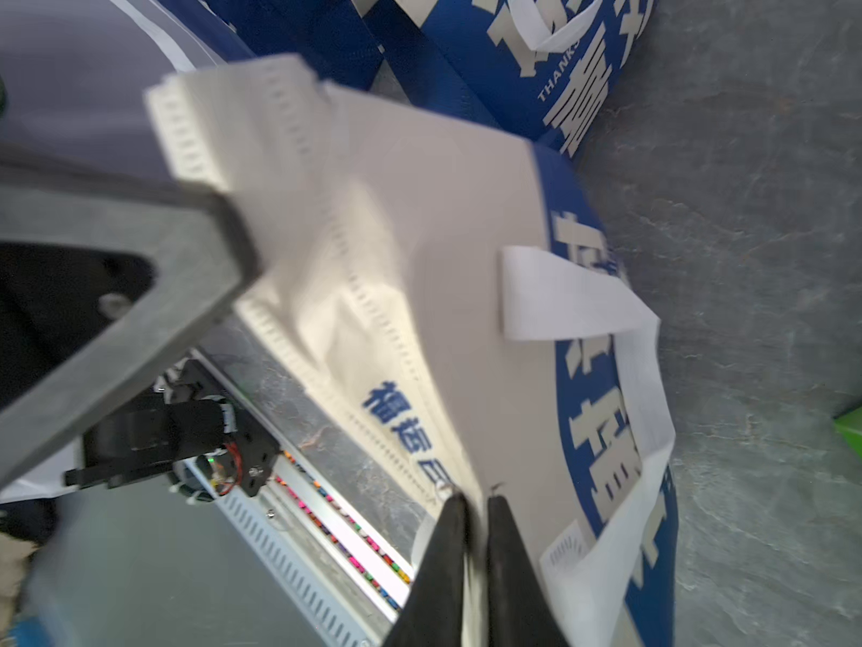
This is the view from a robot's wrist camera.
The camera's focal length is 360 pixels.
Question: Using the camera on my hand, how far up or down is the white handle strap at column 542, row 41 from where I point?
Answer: Move 126 millimeters up.

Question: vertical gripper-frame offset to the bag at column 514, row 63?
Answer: It's 116 millimeters up.

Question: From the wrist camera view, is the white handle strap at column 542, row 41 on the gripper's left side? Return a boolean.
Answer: False

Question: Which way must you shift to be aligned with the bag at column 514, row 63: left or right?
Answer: Right for the bag at column 514, row 63.

